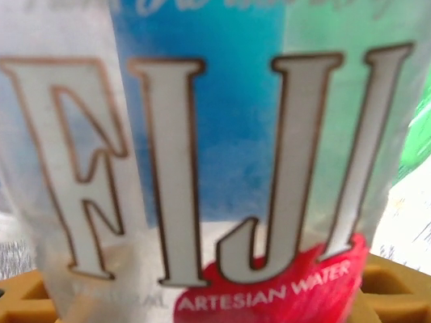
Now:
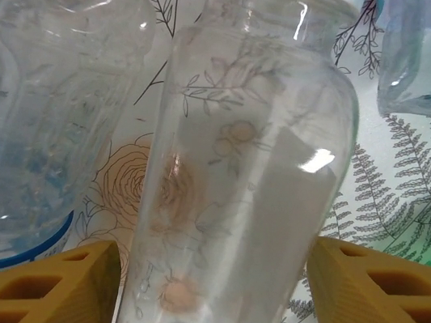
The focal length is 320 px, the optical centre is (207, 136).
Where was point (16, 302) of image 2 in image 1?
on the gripper
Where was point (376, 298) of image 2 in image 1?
on the gripper
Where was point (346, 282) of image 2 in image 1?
on the gripper
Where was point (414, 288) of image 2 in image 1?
on the gripper
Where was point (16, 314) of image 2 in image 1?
on the gripper
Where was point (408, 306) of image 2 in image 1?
on the gripper
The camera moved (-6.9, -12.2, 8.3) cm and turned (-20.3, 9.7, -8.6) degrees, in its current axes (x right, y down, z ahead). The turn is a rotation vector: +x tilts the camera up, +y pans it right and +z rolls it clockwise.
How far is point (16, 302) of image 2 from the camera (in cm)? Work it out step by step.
Match in image 1: it moves with the camera, so can't triangulate
Depth ≈ 6.0 cm
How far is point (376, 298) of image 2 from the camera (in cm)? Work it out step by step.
Match in image 1: it moves with the camera, so can't triangulate
Depth ≈ 5.9 cm
